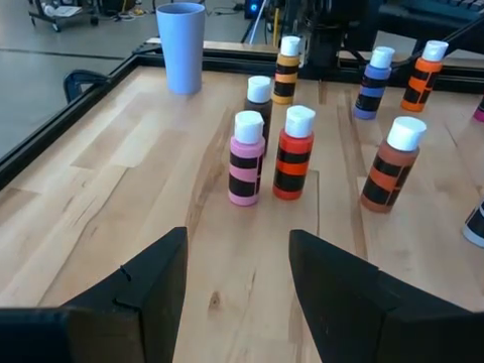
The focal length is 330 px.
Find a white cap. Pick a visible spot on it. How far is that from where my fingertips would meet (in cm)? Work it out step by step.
Where the fingertips would meet: at (239, 241), depth ≈ 11.0 cm
White cap: at (406, 129), depth ≈ 28.7 cm
Ahead = object depth − fingertip depth = 28.7 − 11.0 = 17.7 cm
Right of the fingertips ≈ 16.5 cm
Down from the fingertips ≈ -6.8 cm
Straight-line distance = √(ahead² + right² + down²) = √(17.7² + 16.5² + (-6.8)²) = 25.1 cm
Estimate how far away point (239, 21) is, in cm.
372.8
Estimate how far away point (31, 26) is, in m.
3.752
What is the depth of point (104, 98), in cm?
55.6
